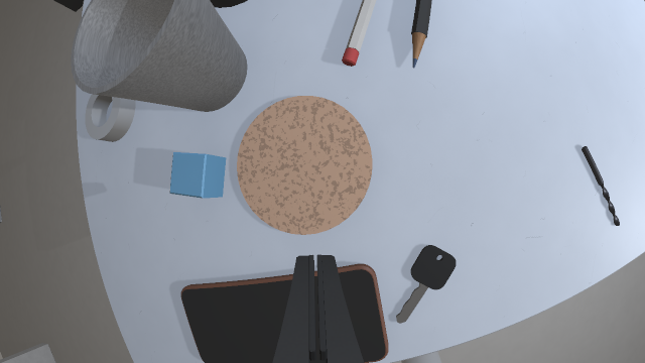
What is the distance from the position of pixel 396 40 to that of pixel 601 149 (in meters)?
0.174

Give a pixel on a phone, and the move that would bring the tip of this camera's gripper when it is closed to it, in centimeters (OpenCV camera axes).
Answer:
(259,312), offset (-4.0, 6.2, 8.8)

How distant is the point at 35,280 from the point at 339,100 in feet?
7.742

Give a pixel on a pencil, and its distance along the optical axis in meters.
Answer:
(358, 32), 0.176 meters

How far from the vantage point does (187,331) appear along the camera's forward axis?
0.674 ft

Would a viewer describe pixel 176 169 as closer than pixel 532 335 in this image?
Yes

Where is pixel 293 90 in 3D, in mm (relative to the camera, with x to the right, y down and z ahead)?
(-19, -61, 192)

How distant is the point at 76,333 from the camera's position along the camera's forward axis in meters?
1.183

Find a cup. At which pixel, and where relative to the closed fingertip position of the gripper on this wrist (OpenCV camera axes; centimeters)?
(172, 62), offset (-6.7, -8.1, 2.1)

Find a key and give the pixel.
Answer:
(427, 276)

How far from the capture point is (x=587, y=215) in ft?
0.503

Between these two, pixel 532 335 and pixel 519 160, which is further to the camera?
pixel 532 335

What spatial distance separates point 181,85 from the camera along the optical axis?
139 mm

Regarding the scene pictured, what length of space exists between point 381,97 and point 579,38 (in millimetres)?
179

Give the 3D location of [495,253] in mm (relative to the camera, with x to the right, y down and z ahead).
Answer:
(112, 47, 167)

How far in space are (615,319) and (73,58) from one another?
5.269 ft

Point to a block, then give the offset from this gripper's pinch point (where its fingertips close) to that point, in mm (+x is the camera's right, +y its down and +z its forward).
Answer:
(198, 174), offset (-75, -30, 77)

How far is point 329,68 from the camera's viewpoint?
189 mm

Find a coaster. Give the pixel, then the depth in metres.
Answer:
(304, 164), 0.186 metres

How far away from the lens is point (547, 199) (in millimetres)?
160

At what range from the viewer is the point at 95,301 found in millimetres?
1134

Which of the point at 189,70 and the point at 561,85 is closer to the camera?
the point at 189,70

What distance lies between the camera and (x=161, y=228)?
210mm
